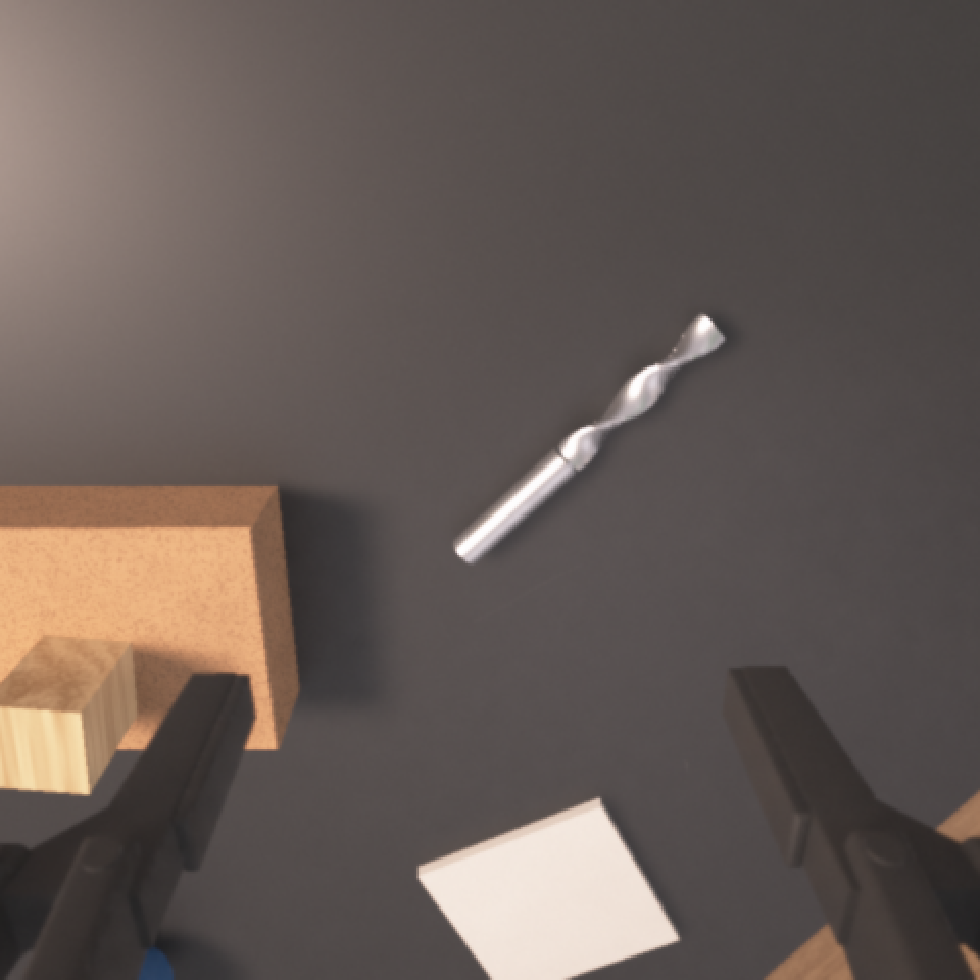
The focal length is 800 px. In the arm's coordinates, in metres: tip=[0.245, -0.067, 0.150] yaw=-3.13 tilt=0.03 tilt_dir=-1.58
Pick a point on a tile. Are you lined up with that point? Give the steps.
Tile: pixel (550, 897)
Spot straight below the gripper: (483, 414)
Gap right in the picture: about 0.027 m
Gap up in the picture: about -0.228 m
Picture right, in the arm's axes = (cos(yaw), sin(yaw)) = (cos(-3.13), sin(-3.13)) = (-1.000, -0.012)
Picture up, in the arm's axes = (-sin(yaw), cos(yaw)) = (0.012, -1.000)
Move = gap right * picture right + gap up * picture up = 0.027 * (-1.000, -0.012) + (-0.228) * (0.012, -1.000) = (-0.030, 0.228) m
New position = tip + move = (0.245, -0.067) + (-0.030, 0.228) = (0.215, 0.161) m
Length of the move = sqrt((-0.030)^2 + 0.228^2) = 0.230 m
Lined up (within 0.02 m)? 0.230 >= 0.02, so no
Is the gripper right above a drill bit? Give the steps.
Drill bit: pixel (580, 446)
Spot straight below the gripper: (483, 414)
Gap right in the picture: about 0.034 m
Gap up in the picture: about -0.009 m
Picture right, in the arm's axes = (cos(yaw), sin(yaw)) = (cos(-3.13), sin(-3.13)) = (-1.000, -0.012)
Picture up, in the arm's axes = (-sin(yaw), cos(yaw)) = (0.012, -1.000)
Move = gap right * picture right + gap up * picture up = 0.034 * (-1.000, -0.012) + (-0.009) * (0.012, -1.000) = (-0.034, 0.009) m
New position = tip + move = (0.245, -0.067) + (-0.034, 0.009) = (0.211, -0.058) m
Length of the move = sqrt((-0.034)^2 + 0.009^2) = 0.035 m
Lined up (within 0.02 m)? 0.035 >= 0.02, so no
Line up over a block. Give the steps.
Block: pixel (60, 715)
Spot straight below the gripper: (483, 414)
Gap right in the picture: about -0.130 m
Gap up in the picture: about -0.069 m
Picture right, in the arm's axes = (cos(yaw), sin(yaw)) = (cos(-3.13), sin(-3.13)) = (-1.000, -0.012)
Picture up, in the arm's axes = (-sin(yaw), cos(yaw)) = (0.012, -1.000)
Move = gap right * picture right + gap up * picture up = -0.130 * (-1.000, -0.012) + (-0.069) * (0.012, -1.000) = (0.129, 0.071) m
New position = tip + move = (0.245, -0.067) + (0.129, 0.071) = (0.374, 0.004) m
Length of the move = sqrt(0.129^2 + 0.071^2) = 0.147 m
Lined up before the move (within 0.02 m)? 0.147 >= 0.02, so no
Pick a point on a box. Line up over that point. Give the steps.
Box: pixel (35, 572)
Spot straight below the gripper: (483, 414)
Gap right in the picture: about -0.150 m
Gap up in the picture: about -0.041 m
Picture right, in the arm's axes = (cos(yaw), sin(yaw)) = (cos(-3.13), sin(-3.13)) = (-1.000, -0.012)
Picture up, in the arm's axes = (-sin(yaw), cos(yaw)) = (0.012, -1.000)
Move = gap right * picture right + gap up * picture up = -0.150 * (-1.000, -0.012) + (-0.041) * (0.012, -1.000) = (0.150, 0.043) m
New position = tip + move = (0.245, -0.067) + (0.150, 0.043) = (0.395, -0.024) m
Length of the move = sqrt(0.150^2 + 0.043^2) = 0.156 m
Lined up before the move (within 0.02 m)? 0.156 >= 0.02, so no
